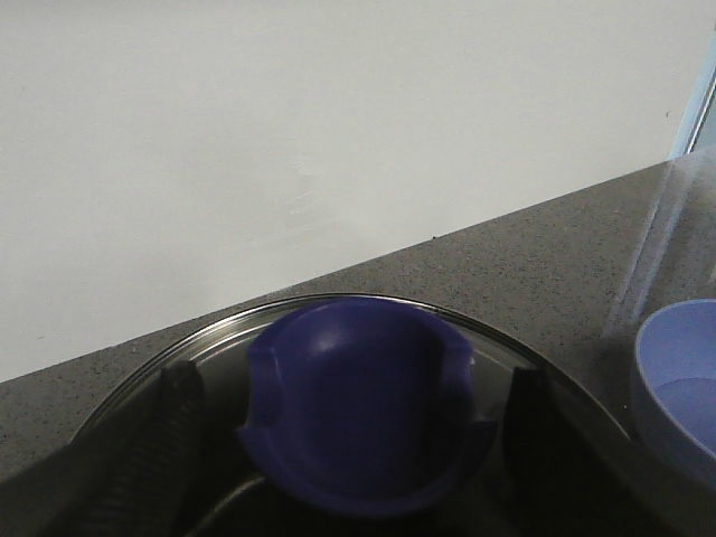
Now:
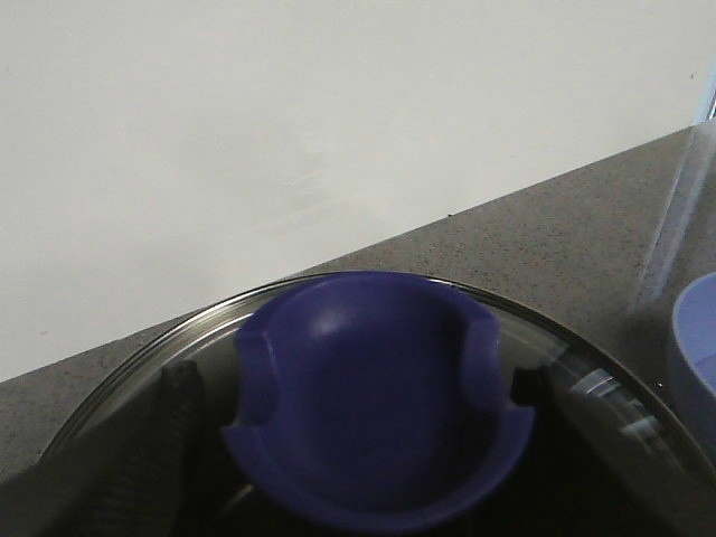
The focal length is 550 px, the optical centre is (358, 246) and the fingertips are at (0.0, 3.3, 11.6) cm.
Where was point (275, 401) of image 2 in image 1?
[280, 406]
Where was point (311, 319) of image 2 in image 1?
[312, 338]
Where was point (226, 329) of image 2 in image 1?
[229, 342]
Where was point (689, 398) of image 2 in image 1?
[648, 420]
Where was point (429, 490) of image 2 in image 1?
[402, 482]
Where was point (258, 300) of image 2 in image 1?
[259, 317]
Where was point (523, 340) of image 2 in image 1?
[492, 360]
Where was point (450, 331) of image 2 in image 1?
[431, 353]
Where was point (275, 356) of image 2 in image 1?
[281, 369]
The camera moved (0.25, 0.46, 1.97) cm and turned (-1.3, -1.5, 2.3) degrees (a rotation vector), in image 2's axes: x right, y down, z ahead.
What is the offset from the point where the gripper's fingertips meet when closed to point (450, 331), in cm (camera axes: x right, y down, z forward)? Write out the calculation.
In image 1: (431, 353)
Lens distortion: small
With the camera's turn undone = (431, 353) rotated by (1.3, 1.5, -2.3) degrees = (449, 337)
Shift in y = 337 - 331 = 6 px, too small to triangulate
Estimated depth ≈ 11.9 cm
Right of the camera = (x - centre x) · depth / focal length = (450 - 358) · 11.9 / 550 = 2.0 cm
Down from the camera = (y - centre y) · depth / focal length = (331 - 246) · 11.9 / 550 = 1.8 cm
From the fingertips = (right, down, depth) - fingertips = (2.0, 1.8, 11.9) - (0.0, 3.3, 11.6) = (2.0, -1.5, 0.3) cm
Is that point where the fingertips would close? maybe
